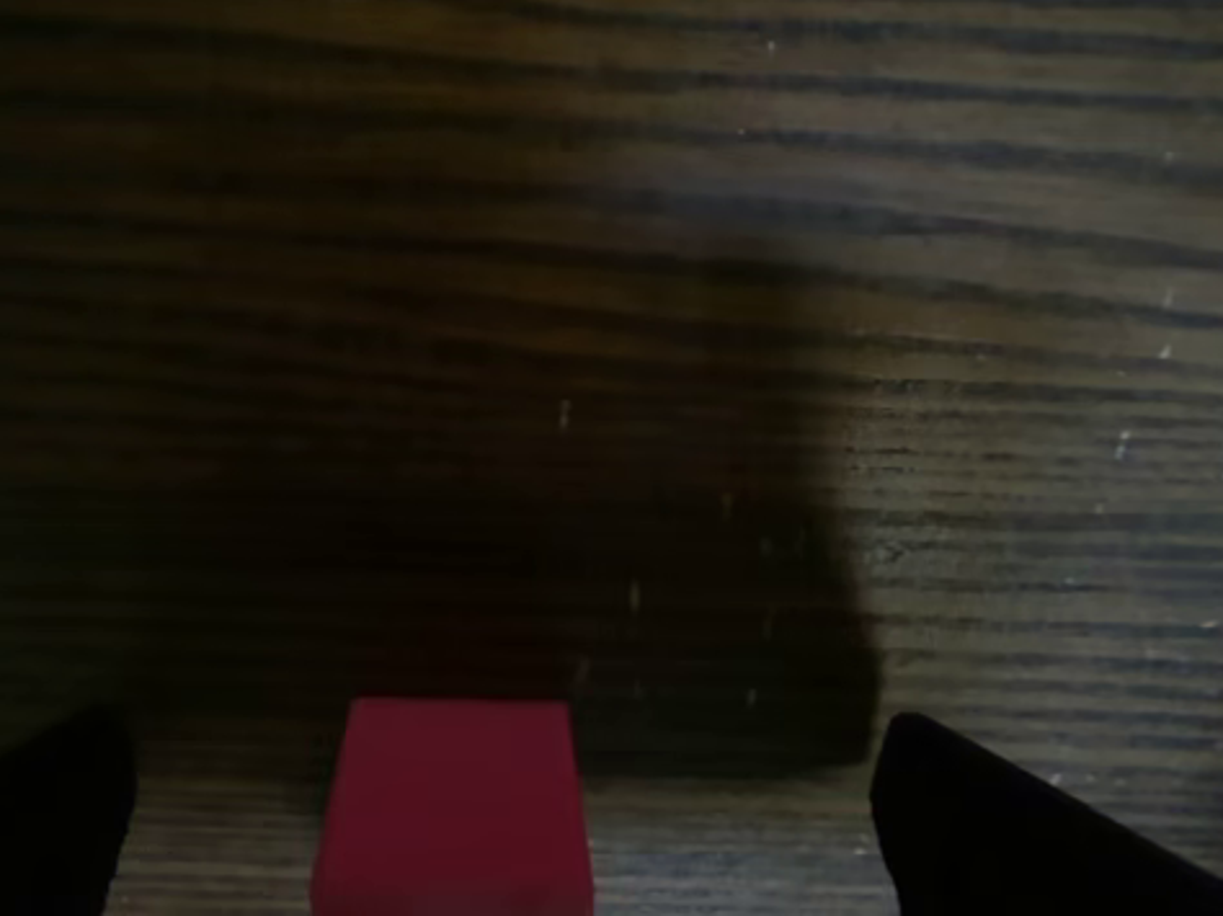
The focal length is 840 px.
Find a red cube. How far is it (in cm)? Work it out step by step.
Location: (455, 814)
Opposite edges: (331, 807), (581, 807)
Size in the image = 581 - 331 = 250 px
Physical size ≈ 2.5 cm
Distance = focal length × physical size / size in the image = 840 × 2.5 / 250 = 8.4 cm
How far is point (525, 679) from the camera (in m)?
0.098
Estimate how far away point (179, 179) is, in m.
0.080
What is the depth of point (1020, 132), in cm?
8.0
